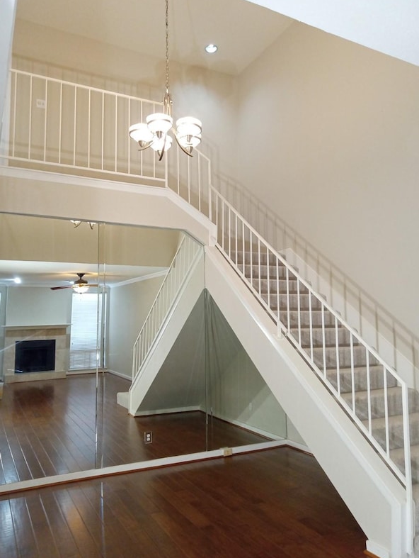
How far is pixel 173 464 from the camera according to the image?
4500mm

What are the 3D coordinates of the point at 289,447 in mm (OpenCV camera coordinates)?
(950, 2009, 5061)

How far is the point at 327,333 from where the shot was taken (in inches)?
163

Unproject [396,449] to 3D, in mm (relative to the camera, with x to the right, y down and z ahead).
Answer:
(1358, 1233, 3068)

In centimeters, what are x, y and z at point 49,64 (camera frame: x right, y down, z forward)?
(-207, -278, 554)

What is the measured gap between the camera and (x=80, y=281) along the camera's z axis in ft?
14.3

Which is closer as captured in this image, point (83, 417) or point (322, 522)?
point (322, 522)

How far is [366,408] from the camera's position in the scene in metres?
3.35

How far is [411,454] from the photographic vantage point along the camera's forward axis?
3.03 meters

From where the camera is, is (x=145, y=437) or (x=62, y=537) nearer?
(x=62, y=537)

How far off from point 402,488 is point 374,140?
10.1 ft

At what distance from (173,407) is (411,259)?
299 cm

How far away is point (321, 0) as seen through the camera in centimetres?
155

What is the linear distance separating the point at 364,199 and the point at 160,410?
3.17m

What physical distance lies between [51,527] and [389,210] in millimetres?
3832

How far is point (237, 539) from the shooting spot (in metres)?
2.94

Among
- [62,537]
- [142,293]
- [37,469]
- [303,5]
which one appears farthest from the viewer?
[142,293]

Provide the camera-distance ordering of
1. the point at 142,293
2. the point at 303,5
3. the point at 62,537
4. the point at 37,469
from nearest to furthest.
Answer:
1. the point at 303,5
2. the point at 62,537
3. the point at 37,469
4. the point at 142,293

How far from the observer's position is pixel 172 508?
11.2 feet

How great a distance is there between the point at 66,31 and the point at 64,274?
350cm

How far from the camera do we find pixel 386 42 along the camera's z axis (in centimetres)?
182

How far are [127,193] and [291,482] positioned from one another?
323cm

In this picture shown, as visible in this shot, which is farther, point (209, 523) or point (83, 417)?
point (83, 417)
